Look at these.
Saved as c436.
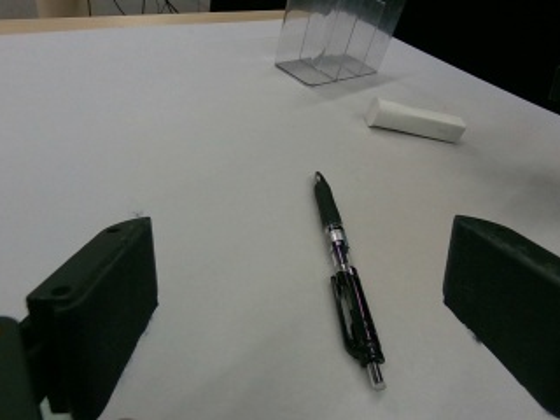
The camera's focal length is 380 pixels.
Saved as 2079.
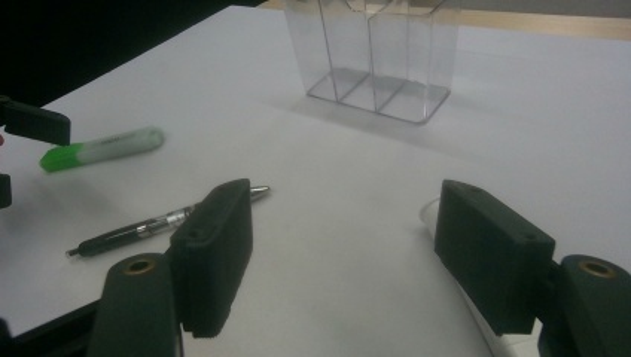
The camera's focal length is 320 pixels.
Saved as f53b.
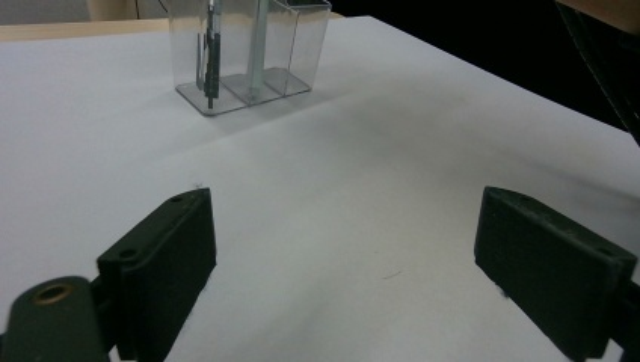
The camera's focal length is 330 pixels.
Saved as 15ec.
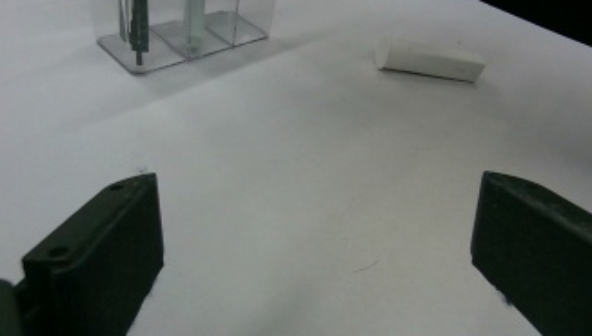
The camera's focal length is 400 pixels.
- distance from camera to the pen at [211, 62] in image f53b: 24.6 cm
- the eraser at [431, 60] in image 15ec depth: 32.6 cm
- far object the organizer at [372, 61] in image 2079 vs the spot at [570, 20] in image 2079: the spot at [570, 20] in image 2079
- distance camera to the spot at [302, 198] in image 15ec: 21.2 cm
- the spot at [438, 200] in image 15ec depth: 23.1 cm
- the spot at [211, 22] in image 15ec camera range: 27.8 cm
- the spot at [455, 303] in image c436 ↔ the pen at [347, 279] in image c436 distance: 10.5 cm
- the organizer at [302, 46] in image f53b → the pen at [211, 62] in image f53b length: 8.8 cm
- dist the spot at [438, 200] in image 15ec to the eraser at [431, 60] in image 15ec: 14.6 cm
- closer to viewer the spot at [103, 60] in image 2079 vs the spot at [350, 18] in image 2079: the spot at [350, 18] in image 2079
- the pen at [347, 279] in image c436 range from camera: 20.0 cm
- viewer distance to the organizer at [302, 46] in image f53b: 29.5 cm
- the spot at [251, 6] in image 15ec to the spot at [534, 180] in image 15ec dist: 23.5 cm
